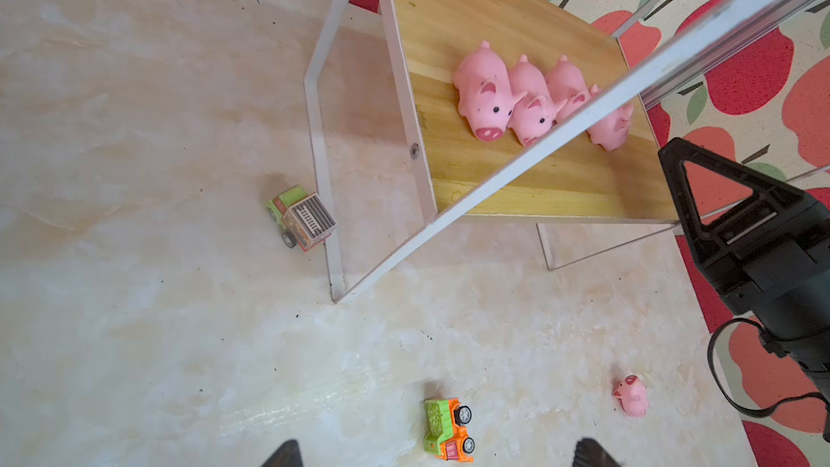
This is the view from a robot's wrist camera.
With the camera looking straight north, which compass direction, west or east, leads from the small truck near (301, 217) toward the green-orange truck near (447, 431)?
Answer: east
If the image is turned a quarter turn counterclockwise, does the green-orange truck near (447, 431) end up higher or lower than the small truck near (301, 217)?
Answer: higher
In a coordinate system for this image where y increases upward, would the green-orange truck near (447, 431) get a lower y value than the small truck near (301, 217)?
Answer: yes
